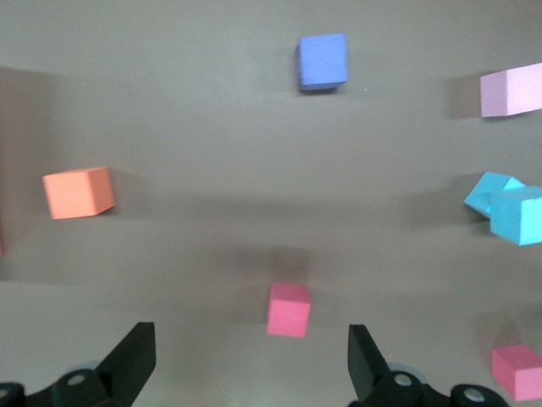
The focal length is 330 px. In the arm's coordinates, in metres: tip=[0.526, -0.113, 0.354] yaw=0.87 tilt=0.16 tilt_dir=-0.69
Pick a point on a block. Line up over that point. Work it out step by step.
Block: pixel (78, 192)
Going straight down, the gripper lands at: (266, 189)
Error right in the picture ~ -0.259 m
Error up in the picture ~ 0.013 m
Picture right, in the arm's axes = (cos(yaw), sin(yaw)) = (cos(0.87), sin(0.87)) = (0.645, 0.764)
Picture up, in the arm's axes = (-sin(yaw), cos(yaw)) = (-0.764, 0.645)
Move = error right * picture right + error up * picture up = -0.259 * (0.645, 0.764) + 0.013 * (-0.764, 0.645) = (-0.177, -0.189) m
Target = tip + move = (0.526, -0.113) + (-0.177, -0.189) = (0.349, -0.302) m
Distance to move = sqrt((-0.177)**2 + (-0.189)**2) = 0.259 m
Lined up before moving (within 0.02 m)? 0.259 >= 0.02, so no
